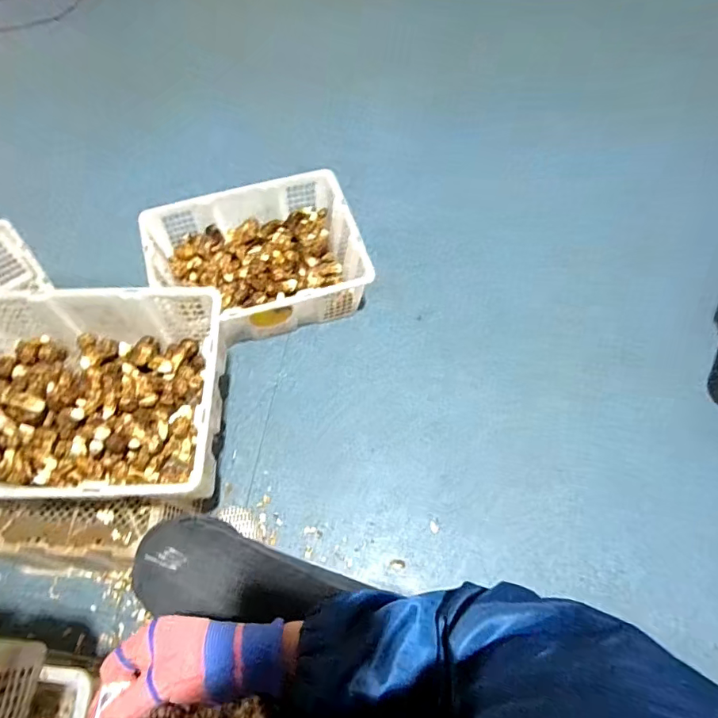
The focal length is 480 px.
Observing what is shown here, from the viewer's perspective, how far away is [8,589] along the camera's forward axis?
2.770ft

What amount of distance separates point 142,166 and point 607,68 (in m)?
1.95

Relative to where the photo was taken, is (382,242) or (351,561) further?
(382,242)

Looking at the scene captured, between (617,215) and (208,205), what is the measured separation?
71.62 inches

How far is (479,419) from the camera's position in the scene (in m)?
1.09

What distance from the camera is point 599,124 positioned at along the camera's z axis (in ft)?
7.36

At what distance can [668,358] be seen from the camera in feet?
4.05

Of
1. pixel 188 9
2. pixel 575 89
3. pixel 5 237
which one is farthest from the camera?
pixel 575 89

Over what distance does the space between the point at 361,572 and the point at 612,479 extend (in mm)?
570

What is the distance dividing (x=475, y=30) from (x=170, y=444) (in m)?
2.41

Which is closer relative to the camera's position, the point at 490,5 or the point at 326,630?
the point at 326,630

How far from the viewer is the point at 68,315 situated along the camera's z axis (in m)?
0.83

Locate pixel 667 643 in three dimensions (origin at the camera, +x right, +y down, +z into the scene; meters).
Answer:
(0.581, 0.547, 0.918)

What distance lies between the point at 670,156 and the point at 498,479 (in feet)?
5.95

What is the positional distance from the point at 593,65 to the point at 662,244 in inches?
32.81

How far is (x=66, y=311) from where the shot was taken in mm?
826

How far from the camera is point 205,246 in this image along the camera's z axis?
1.13 meters

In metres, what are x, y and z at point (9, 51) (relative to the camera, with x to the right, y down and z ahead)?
(-1.171, -1.016, 1.566)

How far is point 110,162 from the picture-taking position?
157.1 centimetres

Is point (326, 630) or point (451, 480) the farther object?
point (451, 480)

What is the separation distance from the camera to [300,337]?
1128 mm

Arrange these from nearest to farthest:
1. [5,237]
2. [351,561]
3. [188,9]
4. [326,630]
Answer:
[326,630] < [351,561] < [5,237] < [188,9]

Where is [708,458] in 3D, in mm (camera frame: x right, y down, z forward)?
(751, 223, 1087)
